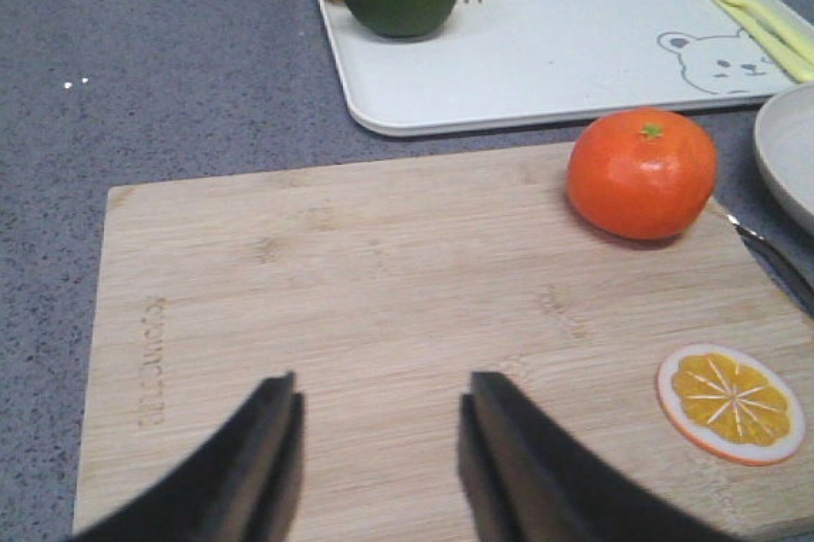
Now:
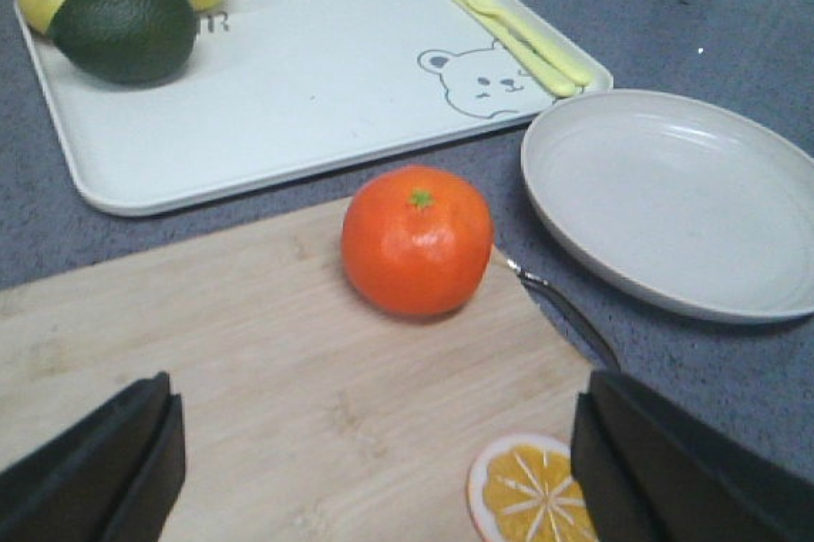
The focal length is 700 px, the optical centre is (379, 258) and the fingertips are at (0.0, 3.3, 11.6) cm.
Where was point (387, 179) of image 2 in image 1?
[620, 114]
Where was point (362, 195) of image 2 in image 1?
[594, 126]
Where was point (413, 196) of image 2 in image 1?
[644, 128]
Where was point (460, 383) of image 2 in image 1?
[663, 299]
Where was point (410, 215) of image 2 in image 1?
[639, 143]
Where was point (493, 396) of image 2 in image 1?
[694, 314]
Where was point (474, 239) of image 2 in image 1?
[698, 174]
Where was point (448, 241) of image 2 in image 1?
[673, 169]
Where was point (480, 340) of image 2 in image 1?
[688, 270]
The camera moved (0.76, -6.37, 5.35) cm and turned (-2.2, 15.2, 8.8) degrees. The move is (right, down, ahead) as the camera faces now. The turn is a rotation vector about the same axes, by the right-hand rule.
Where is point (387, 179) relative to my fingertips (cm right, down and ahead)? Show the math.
Match in image 1: (620, 114)
Lens distortion: small
Without the rotation = (620, 114) rotated by (2.2, -15.2, -8.8) degrees = (402, 73)
Disparity in y = 73 - 179 = -106 px
Pixels from centre = 73 - 258 = -185 px
Depth = (focal length · move down - pixels from centre · move ahead) / disparity = (700 · (-6.37) - (-185) · 5.35) / (-106) = (-4459 - (-989.75)) / (-106) = -3469.25 / (-106) = 32.7 cm
Right of the camera = (x - centre x) · depth / focal length = (387 - 379) · 32.7 / 700 = 0.4 cm
Down from the camera = (y - centre y) · depth / focal length = (179 - 258) · 32.7 / 700 = -3.7 cm
From the fingertips = (right, down, depth) - fingertips = (0.4, -3.7, 32.7) - (0.0, 3.3, 11.6) = (0.4, -7.0, 21.1) cm
Between the fingers? no
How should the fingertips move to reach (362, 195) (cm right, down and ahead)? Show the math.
Match in image 1: (594, 126)
Lens distortion: small
Without the rotation = (594, 126) rotated by (2.2, -15.2, -8.8) degrees = (380, 87)
Disparity in y = 87 - 195 = -108 px
Pixels from centre = 87 - 258 = -171 px
Depth = (focal length · move down - pixels from centre · move ahead) / disparity = (700 · (-6.37) - (-171) · 5.35) / (-108) = (-4459 - (-914.85)) / (-108) = -3544.15 / (-108) = 32.8 cm
Right of the camera = (x - centre x) · depth / focal length = (362 - 379) · 32.8 / 700 = -0.8 cm
Down from the camera = (y - centre y) · depth / focal length = (195 - 258) · 32.8 / 700 = -3.0 cm
From the fingertips = (right, down, depth) - fingertips = (-0.8, -3.0, 32.8) - (0.0, 3.3, 11.6) = (-0.8, -6.3, 21.2) cm
Between the fingers? no
